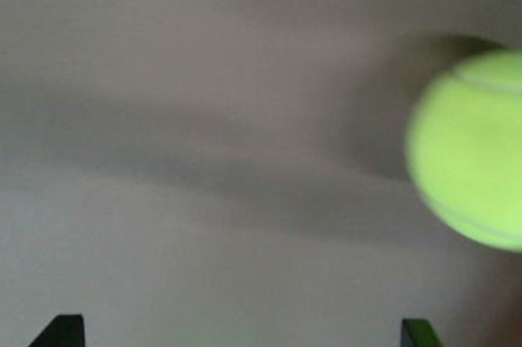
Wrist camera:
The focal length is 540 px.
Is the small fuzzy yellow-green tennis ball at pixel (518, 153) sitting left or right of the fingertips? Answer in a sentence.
In this image, the small fuzzy yellow-green tennis ball at pixel (518, 153) sits on the gripper's right.
